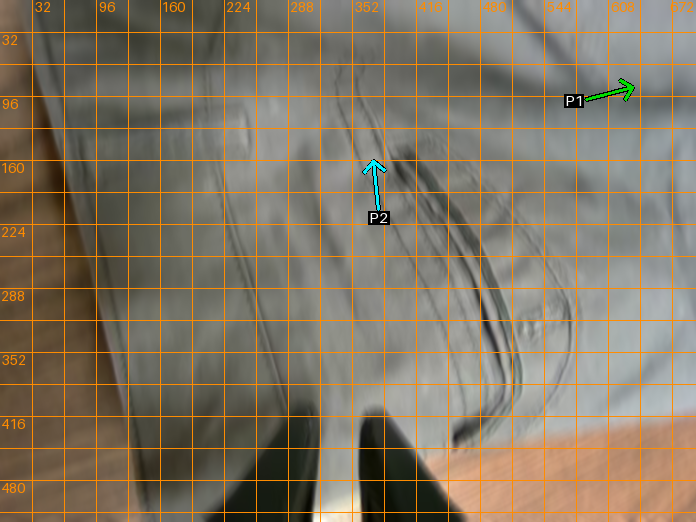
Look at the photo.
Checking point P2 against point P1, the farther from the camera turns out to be point P1.
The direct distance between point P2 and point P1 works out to 14.7 cm.
